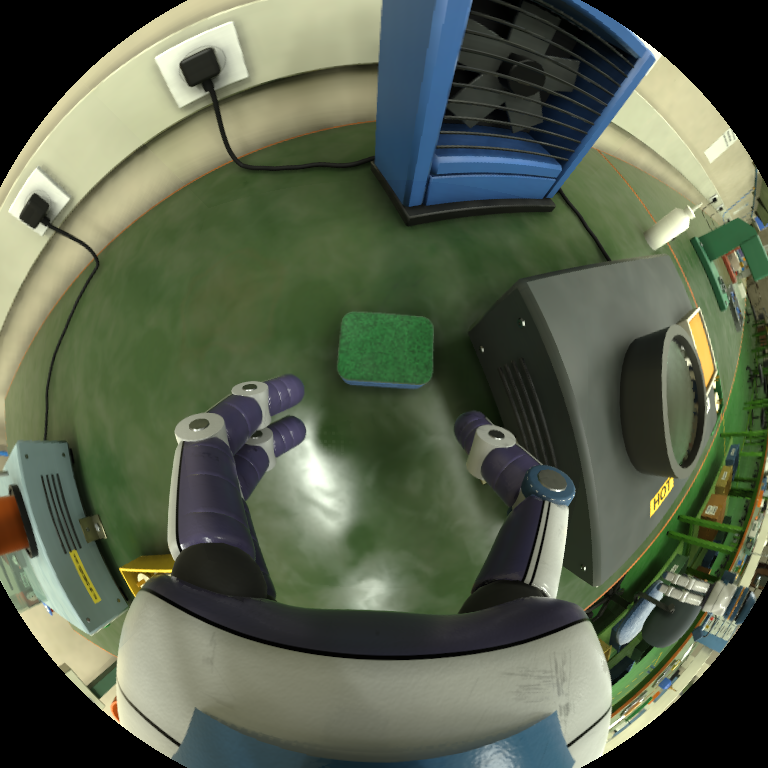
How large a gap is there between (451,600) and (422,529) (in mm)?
84

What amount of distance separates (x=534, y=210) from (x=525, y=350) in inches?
8.93

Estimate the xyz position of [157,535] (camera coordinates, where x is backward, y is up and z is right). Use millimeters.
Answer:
(-157, -152, -227)

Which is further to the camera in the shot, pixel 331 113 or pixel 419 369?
pixel 331 113

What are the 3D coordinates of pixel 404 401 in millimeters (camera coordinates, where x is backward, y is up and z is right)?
(-186, -13, 15)

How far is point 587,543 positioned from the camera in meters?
0.098

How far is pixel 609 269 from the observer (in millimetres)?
113

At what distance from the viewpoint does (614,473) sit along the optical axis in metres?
0.096

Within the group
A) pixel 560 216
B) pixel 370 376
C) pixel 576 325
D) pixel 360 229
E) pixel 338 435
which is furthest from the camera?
pixel 560 216

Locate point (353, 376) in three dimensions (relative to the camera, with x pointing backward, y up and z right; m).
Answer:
(-0.157, 0.005, -0.018)

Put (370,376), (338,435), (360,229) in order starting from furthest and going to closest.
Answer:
1. (360,229)
2. (338,435)
3. (370,376)

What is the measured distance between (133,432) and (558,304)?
1.160ft

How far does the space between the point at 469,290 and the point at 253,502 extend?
24.6 cm

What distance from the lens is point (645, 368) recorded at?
0.279 feet

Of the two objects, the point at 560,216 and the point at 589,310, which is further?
the point at 560,216

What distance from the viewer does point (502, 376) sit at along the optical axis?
15.4 centimetres

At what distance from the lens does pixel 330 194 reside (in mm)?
210

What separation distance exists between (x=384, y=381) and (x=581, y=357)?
4.45 inches

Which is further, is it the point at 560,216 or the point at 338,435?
the point at 560,216

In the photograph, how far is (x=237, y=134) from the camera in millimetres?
189

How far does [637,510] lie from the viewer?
9.4 centimetres

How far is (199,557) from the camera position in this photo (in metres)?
0.030

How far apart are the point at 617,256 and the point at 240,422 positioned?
445 millimetres
